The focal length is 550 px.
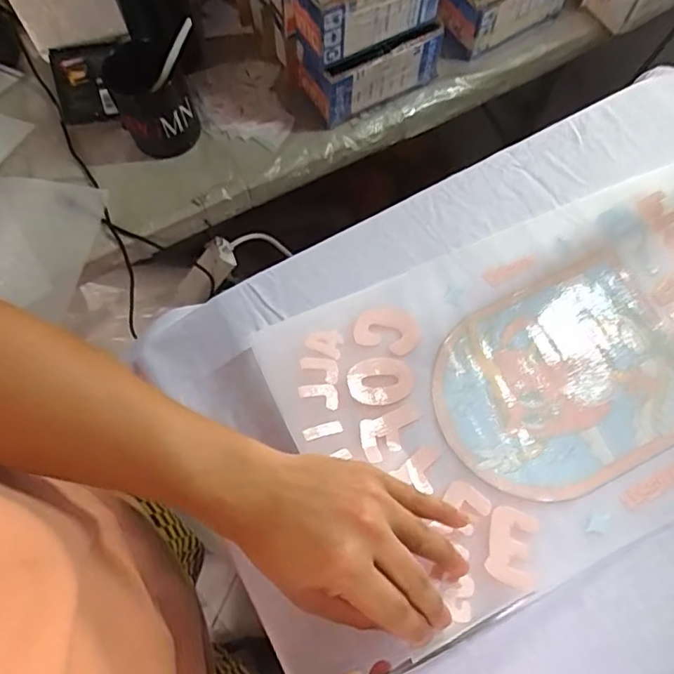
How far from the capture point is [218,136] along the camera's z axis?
66.7 cm

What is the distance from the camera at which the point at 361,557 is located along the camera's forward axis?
29.0cm

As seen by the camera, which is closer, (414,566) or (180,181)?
(414,566)

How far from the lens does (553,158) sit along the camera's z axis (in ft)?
1.645

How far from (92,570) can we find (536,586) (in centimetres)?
28.0

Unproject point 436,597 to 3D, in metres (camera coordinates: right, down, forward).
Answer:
(0.057, 0.151, 0.320)

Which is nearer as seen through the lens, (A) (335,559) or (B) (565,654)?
(A) (335,559)

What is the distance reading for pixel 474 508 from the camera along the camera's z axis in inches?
15.27

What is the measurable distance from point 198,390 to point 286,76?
43.9cm

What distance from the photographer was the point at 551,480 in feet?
1.303

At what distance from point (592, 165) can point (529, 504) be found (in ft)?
1.011

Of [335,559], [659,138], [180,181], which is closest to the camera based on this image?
[335,559]

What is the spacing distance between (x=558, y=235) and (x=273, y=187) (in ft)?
1.135

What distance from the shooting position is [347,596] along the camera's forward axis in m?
0.292

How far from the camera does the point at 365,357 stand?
0.424 m

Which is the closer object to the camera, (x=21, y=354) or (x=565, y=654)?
(x=21, y=354)

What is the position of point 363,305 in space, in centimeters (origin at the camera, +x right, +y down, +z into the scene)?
(2.1, -2.5, 44.0)

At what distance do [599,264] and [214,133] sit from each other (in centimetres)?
45.8

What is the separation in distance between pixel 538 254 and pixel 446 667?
0.315m

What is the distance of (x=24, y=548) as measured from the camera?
0.881ft

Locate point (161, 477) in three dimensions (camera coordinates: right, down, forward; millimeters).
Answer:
(-101, 80, 317)

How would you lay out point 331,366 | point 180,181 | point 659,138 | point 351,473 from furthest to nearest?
point 180,181 → point 659,138 → point 331,366 → point 351,473

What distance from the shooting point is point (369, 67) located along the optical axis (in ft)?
2.019
